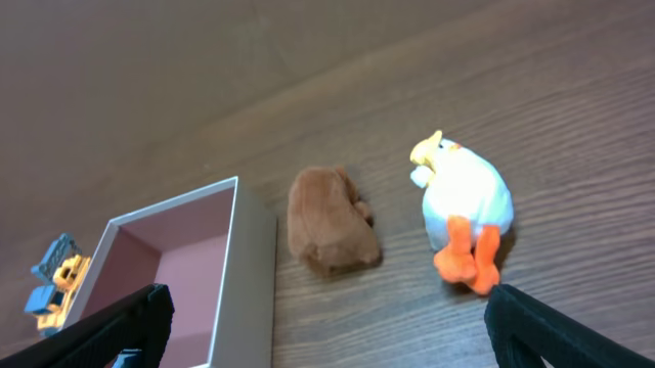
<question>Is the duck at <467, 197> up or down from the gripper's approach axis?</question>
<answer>Down</answer>
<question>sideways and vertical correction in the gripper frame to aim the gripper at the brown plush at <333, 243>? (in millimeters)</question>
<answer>7 mm right, 104 mm down</answer>
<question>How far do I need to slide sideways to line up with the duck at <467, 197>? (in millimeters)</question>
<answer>114 mm right</answer>
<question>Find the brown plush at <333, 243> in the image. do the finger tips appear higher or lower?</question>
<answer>Lower</answer>
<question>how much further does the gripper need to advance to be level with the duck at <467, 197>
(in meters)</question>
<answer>Roughly 0.168 m</answer>
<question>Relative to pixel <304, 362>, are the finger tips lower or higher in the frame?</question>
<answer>Higher</answer>
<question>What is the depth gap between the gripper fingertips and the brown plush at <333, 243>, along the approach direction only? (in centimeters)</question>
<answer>Roughly 17.9 cm</answer>
